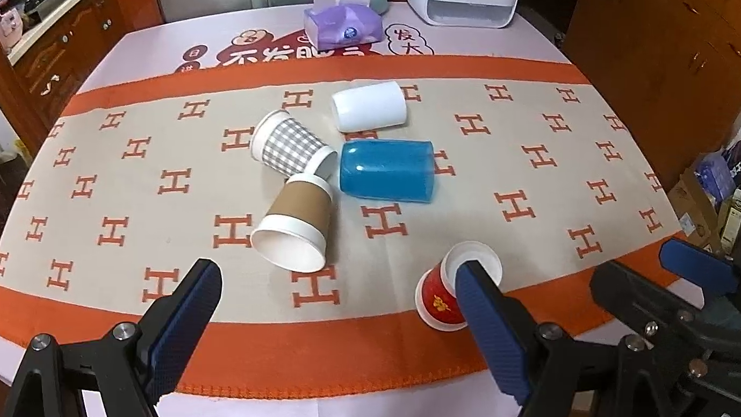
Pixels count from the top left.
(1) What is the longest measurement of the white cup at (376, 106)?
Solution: 0.098 metres
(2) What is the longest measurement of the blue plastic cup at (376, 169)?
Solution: 0.103 metres
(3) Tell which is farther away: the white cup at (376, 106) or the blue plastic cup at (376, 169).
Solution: the white cup
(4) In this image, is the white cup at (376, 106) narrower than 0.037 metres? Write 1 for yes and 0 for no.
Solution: 0
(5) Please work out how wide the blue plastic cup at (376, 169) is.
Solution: 0.069 metres
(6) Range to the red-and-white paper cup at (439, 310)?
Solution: 0.273 metres
